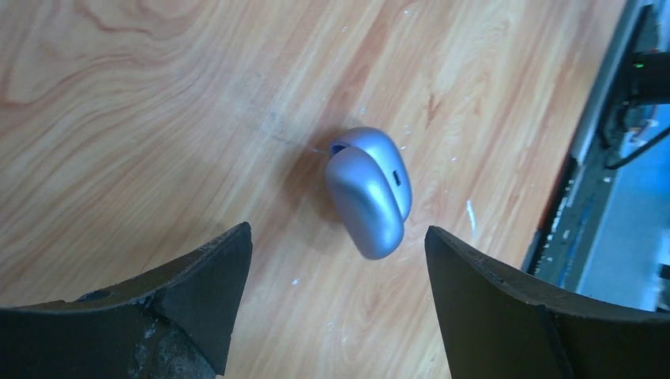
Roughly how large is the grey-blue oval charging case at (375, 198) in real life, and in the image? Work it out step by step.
Real size ≈ 6.3 cm
Edge pixels: (347, 131), (396, 248)
Size in the image = √((396 - 347)² + (248 - 131)²) = 127 px
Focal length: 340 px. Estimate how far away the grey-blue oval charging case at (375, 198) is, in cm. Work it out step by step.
Distance from the camera = focal length × real size / size in the image = 340 × 6.3 / 127 = 16.9 cm
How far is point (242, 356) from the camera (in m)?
0.175
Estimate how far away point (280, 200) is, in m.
0.176
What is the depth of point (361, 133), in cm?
17.5
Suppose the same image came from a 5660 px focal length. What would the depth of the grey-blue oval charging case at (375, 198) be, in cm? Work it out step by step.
Distance from the camera = focal length × real size / size in the image = 5660 × 6.3 / 127 = 280.8 cm
